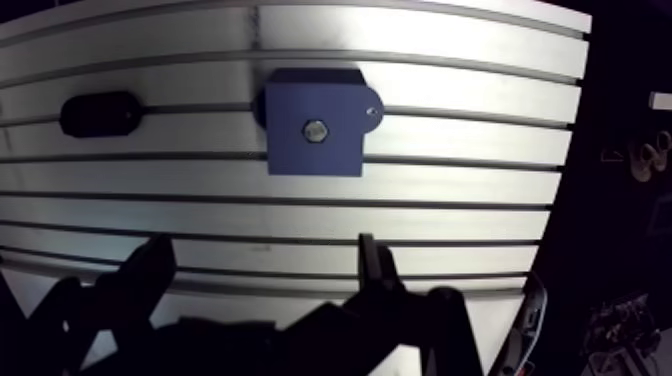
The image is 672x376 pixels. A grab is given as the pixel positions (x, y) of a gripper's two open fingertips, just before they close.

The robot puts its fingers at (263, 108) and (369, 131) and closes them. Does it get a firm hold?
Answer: Yes

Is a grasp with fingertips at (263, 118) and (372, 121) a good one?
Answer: Yes

